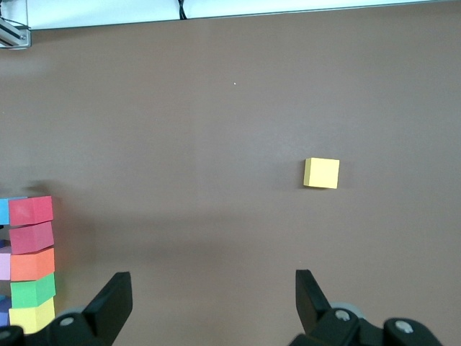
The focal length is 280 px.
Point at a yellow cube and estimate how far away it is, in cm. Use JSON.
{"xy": [320, 173], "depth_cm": 60.1}
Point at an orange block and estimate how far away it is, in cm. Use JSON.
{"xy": [29, 267], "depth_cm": 63.5}
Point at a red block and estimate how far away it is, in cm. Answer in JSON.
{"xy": [32, 210], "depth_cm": 63.3}
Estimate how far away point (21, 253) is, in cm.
63.4
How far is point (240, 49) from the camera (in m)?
0.665
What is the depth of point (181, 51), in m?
0.673
